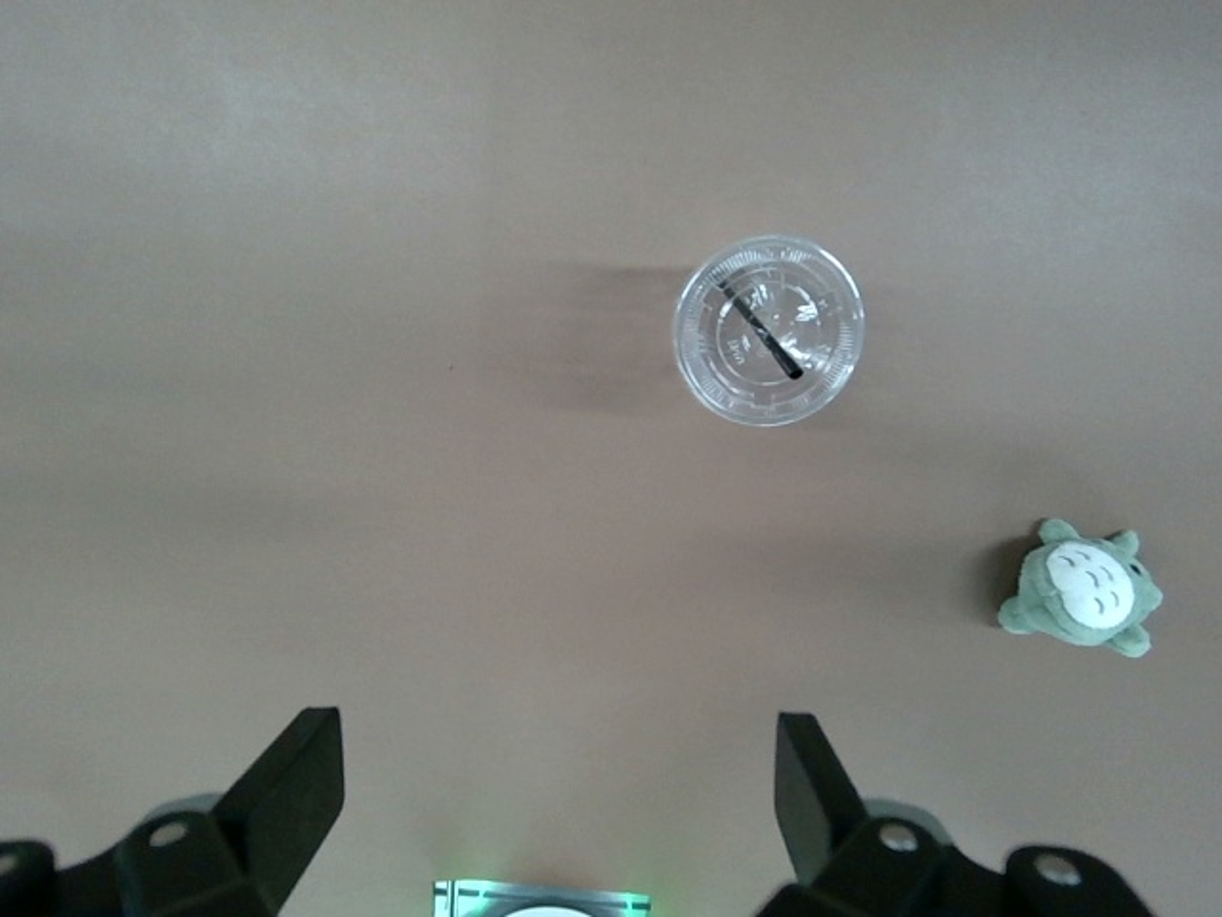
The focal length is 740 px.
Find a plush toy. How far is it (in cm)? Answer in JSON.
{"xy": [1089, 593], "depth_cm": 51.3}
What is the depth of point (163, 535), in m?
0.568
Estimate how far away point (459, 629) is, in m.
0.591
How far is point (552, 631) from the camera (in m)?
0.591
